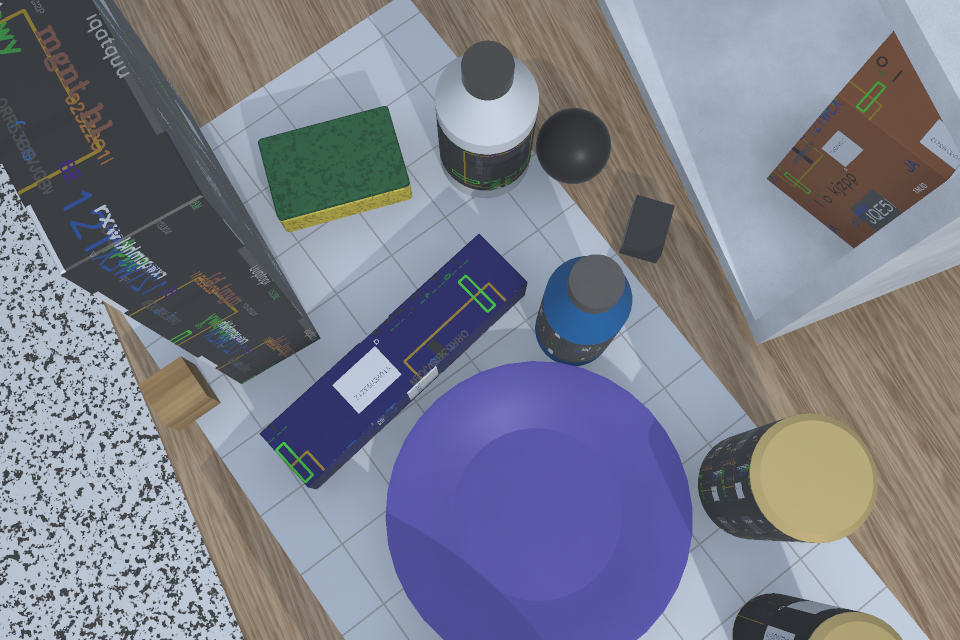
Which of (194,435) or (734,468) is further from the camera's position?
(194,435)

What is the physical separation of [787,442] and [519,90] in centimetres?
24.6

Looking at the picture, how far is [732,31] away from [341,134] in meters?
0.282

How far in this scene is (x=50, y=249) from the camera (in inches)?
13.37

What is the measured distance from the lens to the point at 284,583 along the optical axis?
576 millimetres

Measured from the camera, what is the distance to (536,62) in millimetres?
654

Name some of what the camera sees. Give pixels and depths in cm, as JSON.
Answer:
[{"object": "box", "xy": [870, 150], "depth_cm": 51.6}, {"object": "can", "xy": [790, 481], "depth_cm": 47.1}]

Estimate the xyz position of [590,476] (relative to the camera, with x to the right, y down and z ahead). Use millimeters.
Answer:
(70, 100, 587)

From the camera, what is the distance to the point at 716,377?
0.606 m

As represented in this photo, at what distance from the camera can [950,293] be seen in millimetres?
619

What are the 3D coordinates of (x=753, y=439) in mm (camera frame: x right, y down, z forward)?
(146, 64, 493)

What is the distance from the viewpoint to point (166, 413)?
567 mm

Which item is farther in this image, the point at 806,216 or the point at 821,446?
the point at 806,216

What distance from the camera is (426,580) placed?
22.07 inches

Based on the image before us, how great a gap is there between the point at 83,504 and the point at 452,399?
831mm

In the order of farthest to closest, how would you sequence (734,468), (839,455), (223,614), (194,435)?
(223,614)
(194,435)
(734,468)
(839,455)

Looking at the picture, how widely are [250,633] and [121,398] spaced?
0.760 metres

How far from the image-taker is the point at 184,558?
119.8 cm
